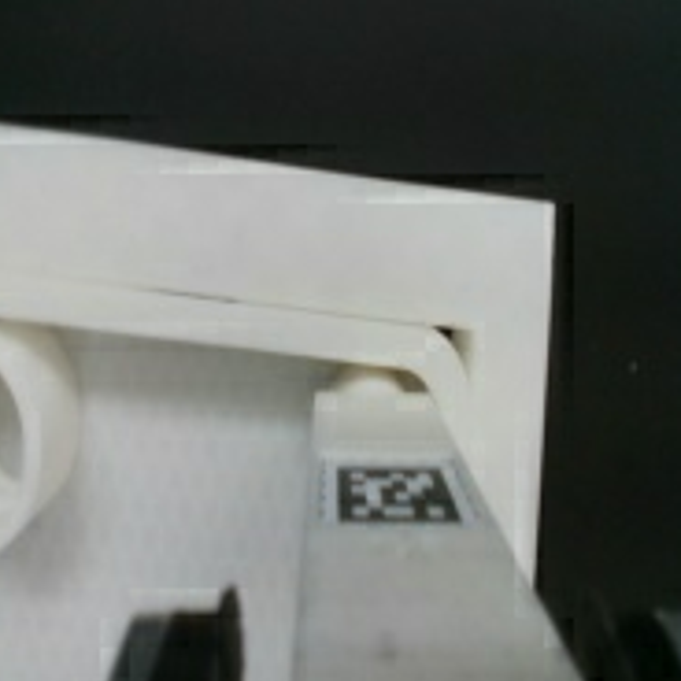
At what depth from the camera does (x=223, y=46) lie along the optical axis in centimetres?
17.5

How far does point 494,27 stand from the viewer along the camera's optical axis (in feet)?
0.578

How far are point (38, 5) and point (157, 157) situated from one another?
5.6 cm

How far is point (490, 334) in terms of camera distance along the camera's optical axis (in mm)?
153

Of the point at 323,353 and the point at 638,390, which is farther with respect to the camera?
the point at 638,390

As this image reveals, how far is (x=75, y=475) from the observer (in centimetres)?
18.0

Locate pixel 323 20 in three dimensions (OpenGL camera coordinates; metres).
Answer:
(-0.005, 0.054, -0.175)

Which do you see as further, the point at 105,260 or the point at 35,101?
the point at 35,101

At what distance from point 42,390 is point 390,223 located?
0.094 meters

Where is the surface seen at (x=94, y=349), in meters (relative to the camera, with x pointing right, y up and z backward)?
(-0.072, -0.002, -0.177)

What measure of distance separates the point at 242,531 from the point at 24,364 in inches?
2.54

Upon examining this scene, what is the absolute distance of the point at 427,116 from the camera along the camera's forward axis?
0.177m

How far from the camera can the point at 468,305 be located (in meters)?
0.152

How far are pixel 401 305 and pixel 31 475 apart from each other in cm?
9.7

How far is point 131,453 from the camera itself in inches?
7.07

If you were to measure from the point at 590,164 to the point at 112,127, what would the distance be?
0.145m

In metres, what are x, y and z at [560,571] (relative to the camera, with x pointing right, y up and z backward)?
(0.072, -0.042, -0.187)

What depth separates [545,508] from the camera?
0.186 meters

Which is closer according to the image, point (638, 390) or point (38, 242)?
point (38, 242)

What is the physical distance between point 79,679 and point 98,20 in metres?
0.111

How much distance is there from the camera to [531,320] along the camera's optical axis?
0.500ft
